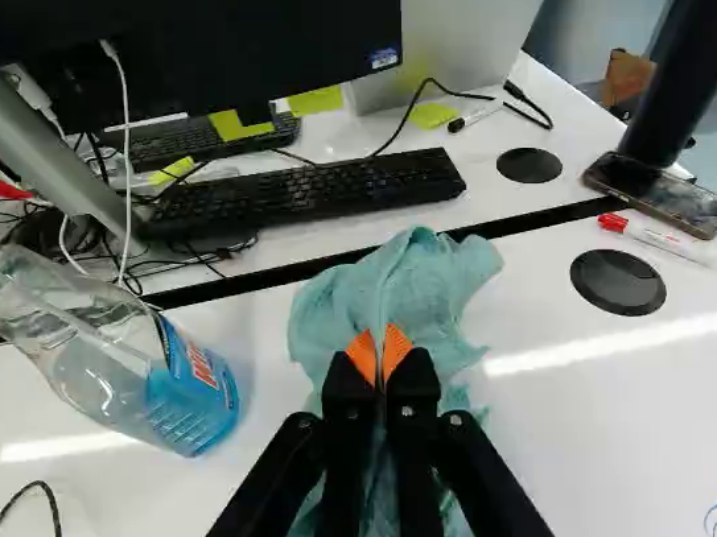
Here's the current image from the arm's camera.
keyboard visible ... yes
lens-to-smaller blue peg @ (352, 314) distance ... not in view
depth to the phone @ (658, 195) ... 14.6 inches
